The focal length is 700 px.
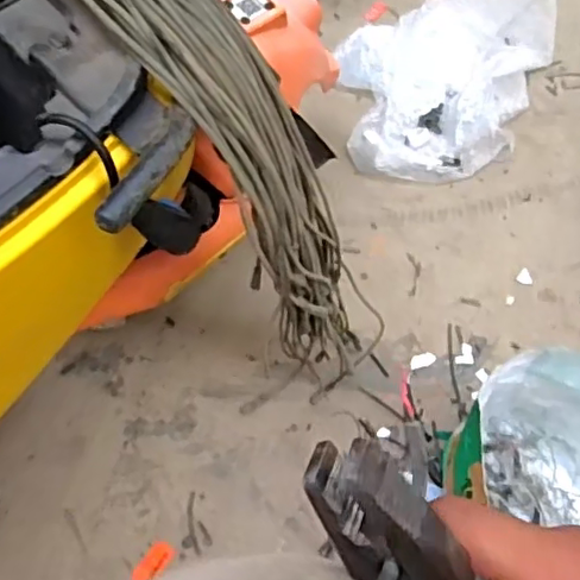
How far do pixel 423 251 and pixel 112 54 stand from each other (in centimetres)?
62.9

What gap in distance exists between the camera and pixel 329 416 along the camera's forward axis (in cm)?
88.3

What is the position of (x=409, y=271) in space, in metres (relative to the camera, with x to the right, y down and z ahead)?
(0.166, -0.026, 0.962)

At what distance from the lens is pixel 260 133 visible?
467mm

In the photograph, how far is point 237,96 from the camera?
1.457 feet

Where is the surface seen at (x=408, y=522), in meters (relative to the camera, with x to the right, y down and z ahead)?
(0.027, 0.052, 0.165)

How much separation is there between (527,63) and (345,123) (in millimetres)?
319

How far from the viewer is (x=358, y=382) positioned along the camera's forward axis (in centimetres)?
88.5

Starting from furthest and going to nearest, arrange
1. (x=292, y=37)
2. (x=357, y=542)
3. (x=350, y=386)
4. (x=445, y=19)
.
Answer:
(x=445, y=19) > (x=350, y=386) > (x=292, y=37) > (x=357, y=542)

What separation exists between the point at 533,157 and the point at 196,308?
21.52 inches

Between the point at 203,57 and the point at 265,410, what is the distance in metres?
0.556

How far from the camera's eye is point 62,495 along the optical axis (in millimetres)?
901

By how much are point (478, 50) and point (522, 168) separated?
0.221 meters

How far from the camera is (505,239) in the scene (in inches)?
37.95

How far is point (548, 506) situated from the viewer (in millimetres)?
765

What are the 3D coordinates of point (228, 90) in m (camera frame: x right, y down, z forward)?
(-0.039, -0.126, 0.438)

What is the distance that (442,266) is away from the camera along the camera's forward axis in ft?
3.147

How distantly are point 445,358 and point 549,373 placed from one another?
24.5 centimetres

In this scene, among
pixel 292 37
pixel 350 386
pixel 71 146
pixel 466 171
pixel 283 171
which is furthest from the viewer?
pixel 466 171

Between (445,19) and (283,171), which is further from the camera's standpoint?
(445,19)

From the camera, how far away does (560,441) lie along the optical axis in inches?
30.26

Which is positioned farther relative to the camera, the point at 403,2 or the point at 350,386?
the point at 403,2
